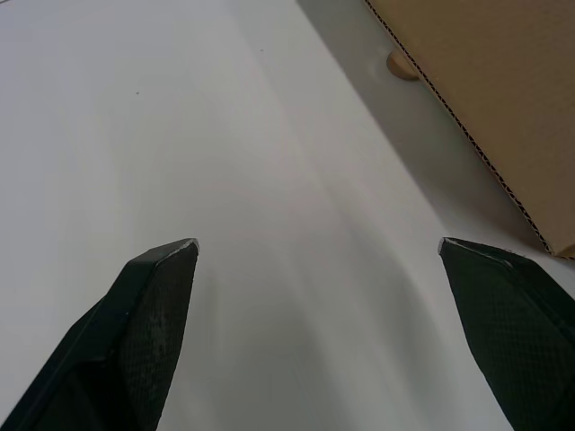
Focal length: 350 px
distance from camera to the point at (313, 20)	18.9 cm
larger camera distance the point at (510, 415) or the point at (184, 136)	the point at (184, 136)
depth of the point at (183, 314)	8.9 cm
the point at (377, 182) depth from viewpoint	15.2 cm
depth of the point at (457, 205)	14.5 cm
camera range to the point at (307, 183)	15.3 cm
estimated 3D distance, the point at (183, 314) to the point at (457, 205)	11.4 cm
